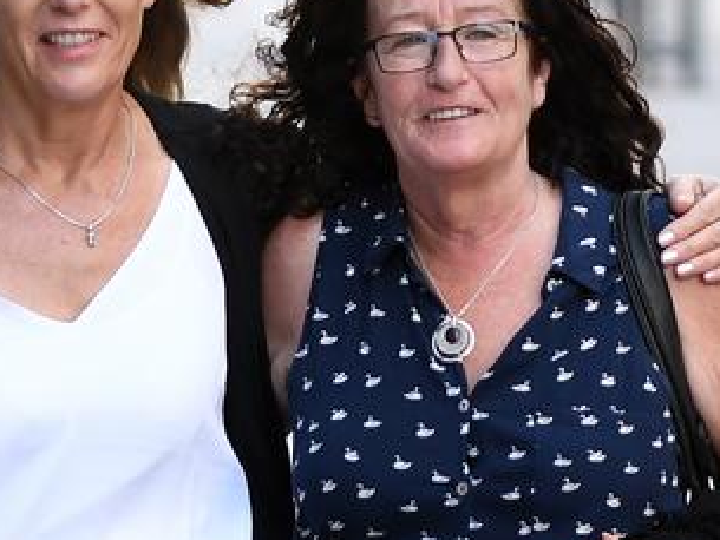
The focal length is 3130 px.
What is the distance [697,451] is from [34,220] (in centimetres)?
81

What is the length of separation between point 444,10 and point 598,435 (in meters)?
0.53

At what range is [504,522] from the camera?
3.50 m

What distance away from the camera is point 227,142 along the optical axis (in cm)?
383

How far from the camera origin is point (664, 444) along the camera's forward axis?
355 cm

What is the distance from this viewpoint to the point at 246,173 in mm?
3801

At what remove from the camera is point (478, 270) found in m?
3.68

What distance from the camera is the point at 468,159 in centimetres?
358

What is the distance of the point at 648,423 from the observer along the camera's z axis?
3537 millimetres

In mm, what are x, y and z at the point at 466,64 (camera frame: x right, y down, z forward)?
(122, -237, 3611)

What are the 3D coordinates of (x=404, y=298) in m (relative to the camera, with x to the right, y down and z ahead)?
(0.05, 0.03, 3.65)

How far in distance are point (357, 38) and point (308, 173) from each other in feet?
0.62

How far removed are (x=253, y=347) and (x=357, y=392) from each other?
16cm

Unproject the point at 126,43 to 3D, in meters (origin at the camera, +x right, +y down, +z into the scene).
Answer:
(-0.27, -0.26, 3.58)

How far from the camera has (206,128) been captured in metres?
3.84

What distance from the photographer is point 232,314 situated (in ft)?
11.9

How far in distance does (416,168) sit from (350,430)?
329 millimetres

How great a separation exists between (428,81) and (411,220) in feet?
0.69
